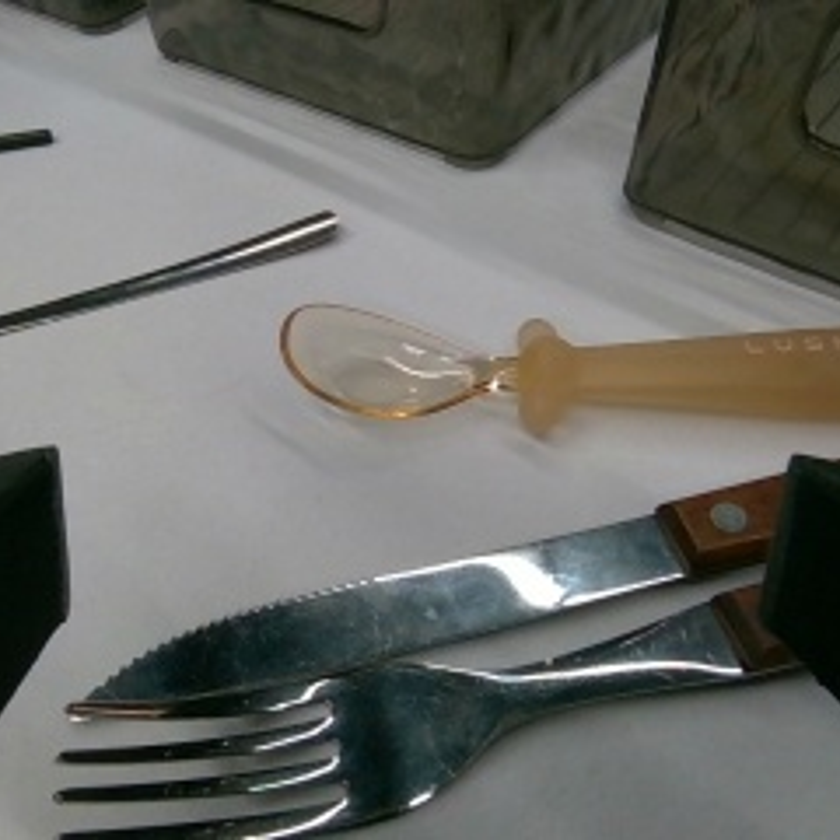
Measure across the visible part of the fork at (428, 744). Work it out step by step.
True size ≈ 2.0 cm
Endpoints: (414, 661), (437, 792)
Size in the image = √((437 - 414)² + (792 - 661)²) = 133 px
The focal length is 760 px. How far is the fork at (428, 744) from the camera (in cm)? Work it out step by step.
Depth = focal length · true size / size in the image = 760 · 2.0 / 133 = 11.4 cm
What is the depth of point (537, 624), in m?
0.130
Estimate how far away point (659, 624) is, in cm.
12.4
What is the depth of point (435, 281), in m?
0.189
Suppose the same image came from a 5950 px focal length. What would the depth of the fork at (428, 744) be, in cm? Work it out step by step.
Depth = focal length · true size / size in the image = 5950 · 2.0 / 133 = 89.5 cm
